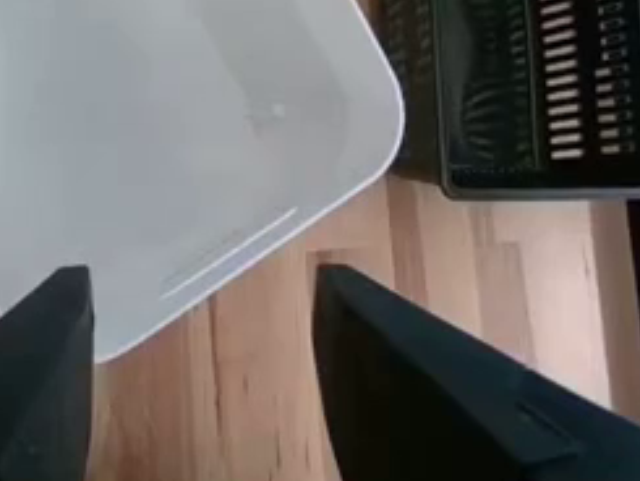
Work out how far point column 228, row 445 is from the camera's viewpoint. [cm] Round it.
about 35 centimetres
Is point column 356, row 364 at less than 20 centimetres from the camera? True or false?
true
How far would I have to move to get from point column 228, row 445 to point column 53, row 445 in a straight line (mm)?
about 286 millimetres
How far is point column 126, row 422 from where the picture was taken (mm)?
about 327 millimetres
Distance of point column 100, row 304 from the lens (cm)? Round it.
about 32 centimetres
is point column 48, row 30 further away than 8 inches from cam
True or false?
true
